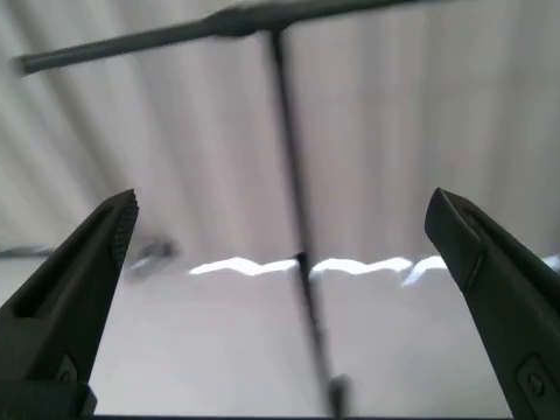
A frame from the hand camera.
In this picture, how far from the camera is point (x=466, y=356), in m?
1.219 m
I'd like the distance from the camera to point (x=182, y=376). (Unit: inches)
50.4 in
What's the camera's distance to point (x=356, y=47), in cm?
105.7 cm
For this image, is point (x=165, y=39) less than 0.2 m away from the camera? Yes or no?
No
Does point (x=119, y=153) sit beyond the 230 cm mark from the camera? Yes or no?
No
